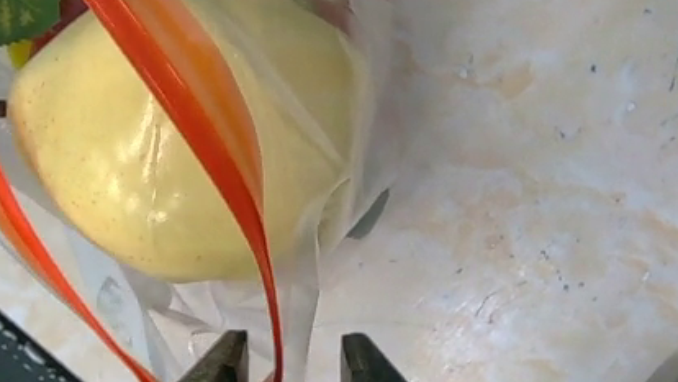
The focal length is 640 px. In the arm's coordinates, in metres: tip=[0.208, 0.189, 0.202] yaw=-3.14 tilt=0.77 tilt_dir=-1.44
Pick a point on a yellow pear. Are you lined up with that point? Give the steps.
Yellow pear: at (95, 138)
Spot straight below the gripper: (345, 243)
Offset right in the image: about -0.041 m
Offset up in the image: about 0.043 m
Image right, in the arm's axes = (cos(yaw), sin(yaw)) = (cos(-3.14), sin(-3.14)) = (-1.000, -0.002)
Image up, in the arm's axes = (-sin(yaw), cos(yaw)) = (0.002, -1.000)
Move = offset right * image right + offset up * image up = -0.041 * (-1.000, -0.002) + 0.043 * (0.002, -1.000) = (0.041, -0.043) m
Goal = tip + move = (0.208, 0.189) + (0.041, -0.043) = (0.249, 0.146) m
Length of the move = sqrt(0.041^2 + (-0.043)^2) = 0.059 m
Lined up (within 0.02 m)? 0.059 >= 0.02, so no
